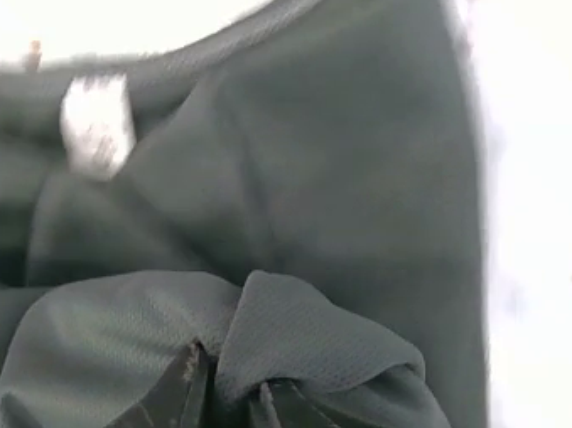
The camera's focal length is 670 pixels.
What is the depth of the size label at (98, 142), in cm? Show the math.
Physical size ≈ 3.6 cm
Opposite edges: (90, 76), (104, 180)
Size in the image = √((104 - 90)² + (180 - 76)²) = 105 px
Depth = focal length × physical size / size in the image = 670 × 3.6 / 105 = 23.0 cm
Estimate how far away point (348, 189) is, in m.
0.205
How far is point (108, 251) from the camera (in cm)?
22.1
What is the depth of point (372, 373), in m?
0.139
